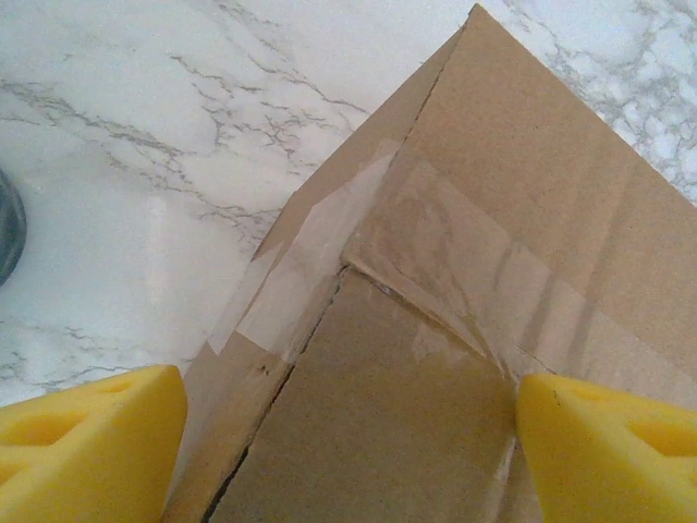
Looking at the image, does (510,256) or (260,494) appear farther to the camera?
(510,256)

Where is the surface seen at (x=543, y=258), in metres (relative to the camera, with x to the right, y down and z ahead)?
(0.042, 0.000, 0.090)

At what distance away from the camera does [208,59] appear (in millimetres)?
236

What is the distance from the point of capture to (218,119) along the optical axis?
0.234m

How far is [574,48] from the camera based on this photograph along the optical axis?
34.7cm

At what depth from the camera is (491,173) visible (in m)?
0.088

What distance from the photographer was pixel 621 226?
0.327 feet

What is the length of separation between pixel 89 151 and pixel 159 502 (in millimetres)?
184

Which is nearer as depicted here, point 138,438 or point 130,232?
point 138,438

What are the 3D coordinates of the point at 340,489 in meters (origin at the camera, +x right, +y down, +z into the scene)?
(-0.001, 0.039, 0.072)

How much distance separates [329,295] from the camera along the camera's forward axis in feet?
0.239

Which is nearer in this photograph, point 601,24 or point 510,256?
point 510,256

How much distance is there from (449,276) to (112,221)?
187 mm

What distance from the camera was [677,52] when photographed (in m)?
0.399

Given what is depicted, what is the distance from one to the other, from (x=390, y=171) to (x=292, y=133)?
0.604 ft

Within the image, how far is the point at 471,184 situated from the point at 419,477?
0.057 meters

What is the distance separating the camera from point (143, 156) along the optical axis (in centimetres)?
21.8
